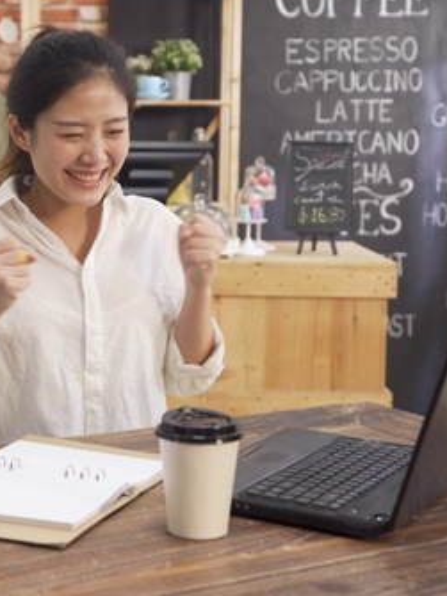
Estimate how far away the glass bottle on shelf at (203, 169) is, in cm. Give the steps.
Endpoints: (205, 127), (205, 201)
Physical span ≈ 28.5 cm
Apparent span = 201 - 127 = 74 px
Focal length ≈ 1210 px
Distance from the camera = focal length · physical span / apparent span = 1210 · 28.5 / 74 = 466.0 cm
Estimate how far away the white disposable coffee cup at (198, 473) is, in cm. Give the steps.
Endpoints: (203, 408), (183, 539)
Physical span ≈ 15.3 cm
Apparent span = √((203 - 183)² + (539 - 408)²) = 133 px
Distance from the camera = focal length · physical span / apparent span = 1210 · 15.3 / 133 = 139.2 cm
